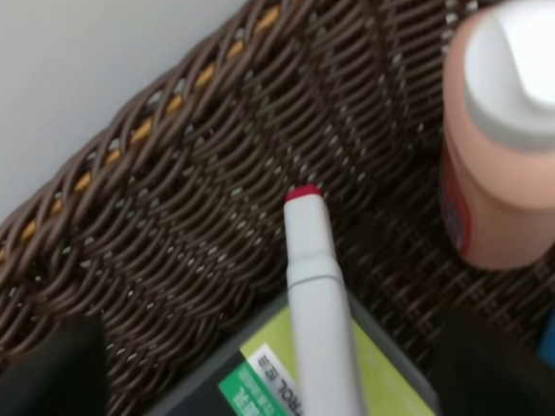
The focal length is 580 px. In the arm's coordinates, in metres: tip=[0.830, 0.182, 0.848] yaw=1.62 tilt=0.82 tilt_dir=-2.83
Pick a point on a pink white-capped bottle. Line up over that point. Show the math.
Pink white-capped bottle: pixel (498, 131)
Where the gripper would land: (294, 345)
Error right in the image ~ 0.050 m
Error up in the image ~ 0.035 m
Image right, in the arm's axes = (cos(yaw), sin(yaw)) = (cos(1.62), sin(1.62)) = (-0.049, 0.999)
Image up, in the arm's axes = (-sin(yaw), cos(yaw)) = (-0.999, -0.049)
Move = error right * image right + error up * image up = 0.050 * (-0.049, 0.999) + 0.035 * (-0.999, -0.049) = (-0.037, 0.048) m
Target = tip + move = (0.830, 0.182) + (-0.037, 0.048) = (0.793, 0.230) m
Distance to move = sqrt((-0.037)**2 + 0.048**2) = 0.061 m
Already lined up (within 0.02 m)? 0.061 >= 0.02, so no
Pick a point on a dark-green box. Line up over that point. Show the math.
Dark-green box: pixel (273, 378)
Where the gripper would land: (294, 345)
Error right in the image ~ -0.013 m
Error up in the image ~ -0.005 m
Image right, in the arm's axes = (cos(yaw), sin(yaw)) = (cos(1.62), sin(1.62)) = (-0.049, 0.999)
Image up, in the arm's axes = (-sin(yaw), cos(yaw)) = (-0.999, -0.049)
Move = error right * image right + error up * image up = -0.013 * (-0.049, 0.999) + (-0.005) * (-0.999, -0.049) = (0.006, -0.013) m
Target = tip + move = (0.830, 0.182) + (0.006, -0.013) = (0.836, 0.169) m
Distance to move = sqrt(0.006**2 + (-0.013)**2) = 0.014 m
Already lined up (within 0.02 m)? 0.014 < 0.02, so yes
